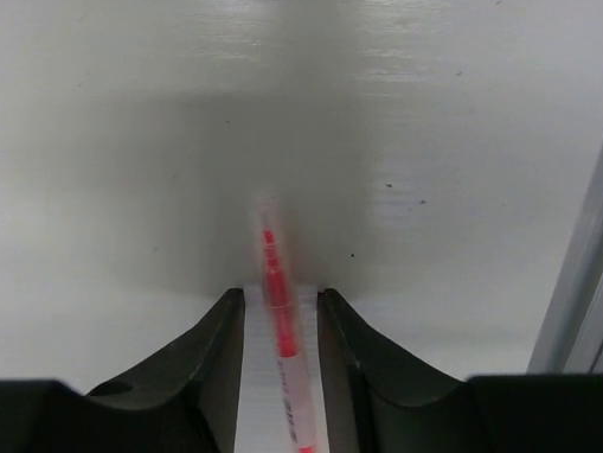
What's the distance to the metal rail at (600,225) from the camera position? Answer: 13.9 centimeters
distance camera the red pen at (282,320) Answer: 14.8 centimeters
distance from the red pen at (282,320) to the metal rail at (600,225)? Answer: 9.9 centimeters
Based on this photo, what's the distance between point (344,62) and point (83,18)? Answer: 6.2 centimeters
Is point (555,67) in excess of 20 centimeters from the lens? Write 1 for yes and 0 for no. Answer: 0
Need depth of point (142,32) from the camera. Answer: 10.9 centimeters
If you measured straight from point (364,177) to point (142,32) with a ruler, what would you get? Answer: 6.6 centimeters
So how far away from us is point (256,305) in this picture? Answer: 15.0 centimeters
